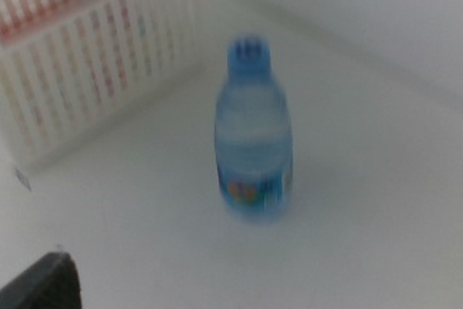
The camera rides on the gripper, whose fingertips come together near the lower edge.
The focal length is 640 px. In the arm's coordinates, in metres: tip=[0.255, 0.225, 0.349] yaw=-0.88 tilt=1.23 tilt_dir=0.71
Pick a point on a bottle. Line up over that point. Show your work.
Bottle: at (253, 132)
Going straight down, the gripper lands: below the picture
Gap right in the picture ~ -0.006 m
Gap up in the picture ~ 0.308 m
Picture right, in the arm's axes = (cos(yaw), sin(yaw)) = (cos(-0.88), sin(-0.88)) = (0.637, -0.771)
Picture up, in the arm's axes = (-sin(yaw), cos(yaw)) = (0.771, 0.637)
Move = gap right * picture right + gap up * picture up = -0.006 * (0.637, -0.771) + 0.308 * (0.771, 0.637) = (0.234, 0.201) m
Goal = tip + move = (0.255, 0.225) + (0.234, 0.201) = (0.489, 0.426) m
Length of the move = sqrt(0.234**2 + 0.201**2) = 0.308 m
Lined up before moving (within 0.02 m)? 0.308 >= 0.02, so no
